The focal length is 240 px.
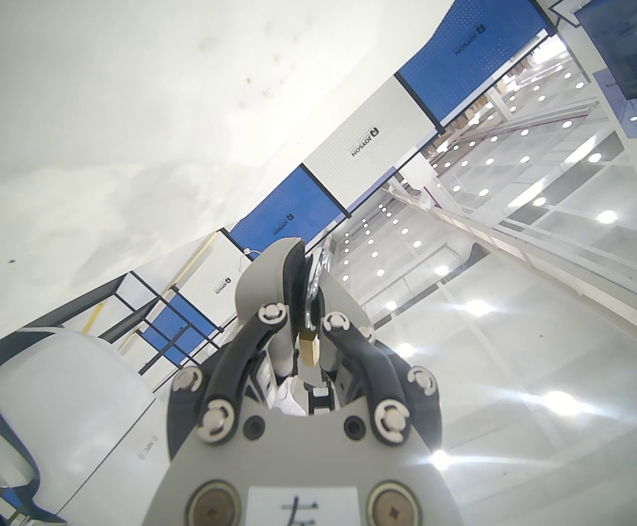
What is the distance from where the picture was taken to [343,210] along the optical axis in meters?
3.257

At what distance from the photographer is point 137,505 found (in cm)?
32.2

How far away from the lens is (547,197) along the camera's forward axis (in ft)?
22.846

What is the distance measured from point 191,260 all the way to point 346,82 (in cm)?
436.1

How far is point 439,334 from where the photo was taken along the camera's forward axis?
737.8cm

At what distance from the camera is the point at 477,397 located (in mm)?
5858

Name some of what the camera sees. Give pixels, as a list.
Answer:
- lock (308, 350)

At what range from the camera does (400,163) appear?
291.2 centimetres

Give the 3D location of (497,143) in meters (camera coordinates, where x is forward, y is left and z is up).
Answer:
(9.372, -7.816, 5.033)

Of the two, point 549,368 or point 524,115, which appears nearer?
point 549,368

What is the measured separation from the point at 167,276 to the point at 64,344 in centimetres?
378.3

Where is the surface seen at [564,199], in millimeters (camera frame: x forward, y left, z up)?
(6421, -7471, 1897)

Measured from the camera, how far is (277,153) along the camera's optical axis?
0.364 meters

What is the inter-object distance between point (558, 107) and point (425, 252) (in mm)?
6607

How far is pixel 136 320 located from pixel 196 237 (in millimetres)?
2119

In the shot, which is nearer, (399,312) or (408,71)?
(408,71)

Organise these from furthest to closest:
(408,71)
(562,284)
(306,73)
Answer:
1. (562,284)
2. (408,71)
3. (306,73)

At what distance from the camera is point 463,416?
582.6 centimetres
